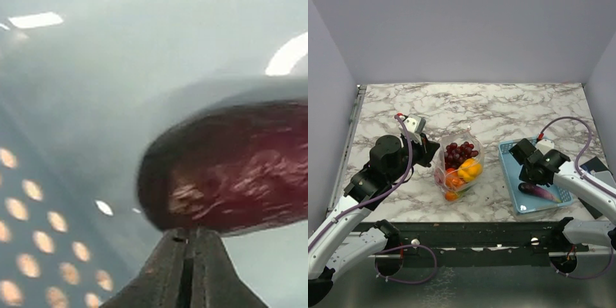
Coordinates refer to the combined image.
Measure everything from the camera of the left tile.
Looking through the camera, point column 246, row 201 is about 20.3 cm away.
Looking through the camera, point column 202, row 270 is about 11.2 cm away.
Looking through the camera, point column 126, row 51 is about 21.8 cm away.
Looking through the camera, point column 99, row 169 is about 23.4 cm away.
Looking through the camera, point column 90, row 107 is about 22.6 cm away.
Looking through the camera, point column 114, row 143 is about 23.0 cm away.
The 3D distance between point column 90, row 107 and point column 246, row 201 comes to 7.1 cm.
From the lens, point column 252, row 82 is about 21.6 cm away.
